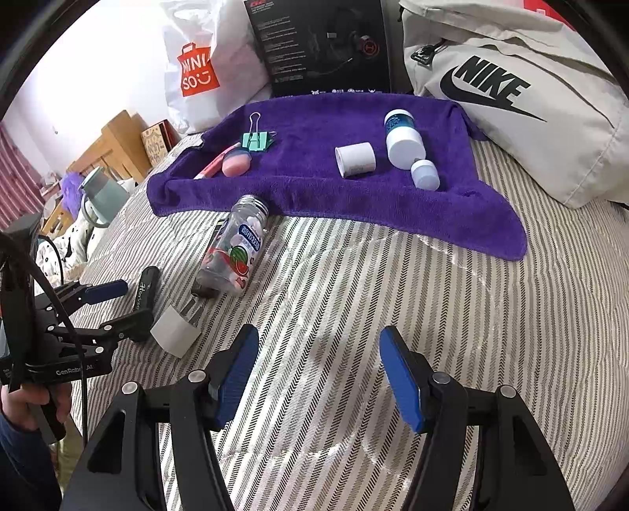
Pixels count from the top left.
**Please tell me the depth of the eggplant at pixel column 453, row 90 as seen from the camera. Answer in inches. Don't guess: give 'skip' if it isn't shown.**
skip

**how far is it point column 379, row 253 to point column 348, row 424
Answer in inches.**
4.6 in

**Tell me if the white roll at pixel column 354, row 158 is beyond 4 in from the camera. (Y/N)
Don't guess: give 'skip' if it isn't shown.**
Y

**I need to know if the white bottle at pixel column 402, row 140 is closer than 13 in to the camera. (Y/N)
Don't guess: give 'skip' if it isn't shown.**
Y

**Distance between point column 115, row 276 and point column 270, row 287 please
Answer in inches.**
9.3 in

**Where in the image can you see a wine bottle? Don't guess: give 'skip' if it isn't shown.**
skip

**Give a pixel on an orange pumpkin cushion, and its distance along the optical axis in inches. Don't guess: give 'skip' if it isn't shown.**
skip

